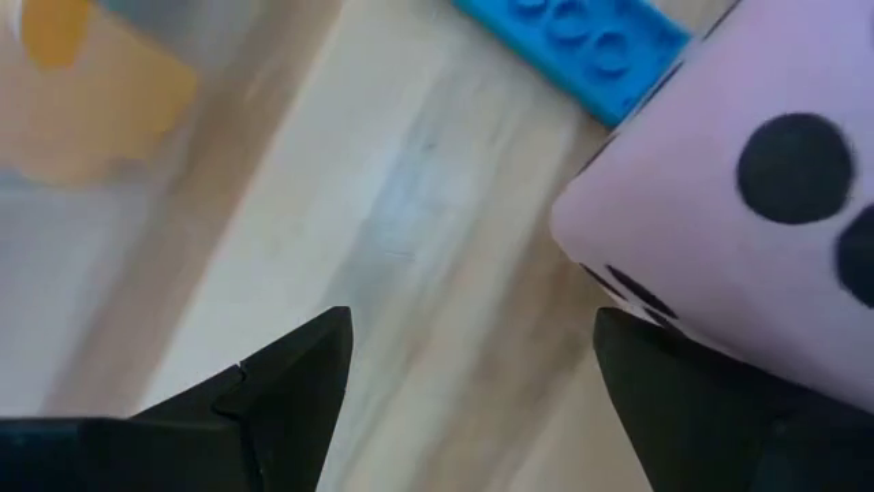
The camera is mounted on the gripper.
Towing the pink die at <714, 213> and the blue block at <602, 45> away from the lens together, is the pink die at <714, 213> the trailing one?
yes

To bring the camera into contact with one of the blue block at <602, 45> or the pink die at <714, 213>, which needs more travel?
the blue block

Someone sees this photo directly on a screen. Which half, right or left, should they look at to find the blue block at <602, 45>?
right

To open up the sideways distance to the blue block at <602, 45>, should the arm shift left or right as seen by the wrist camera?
left

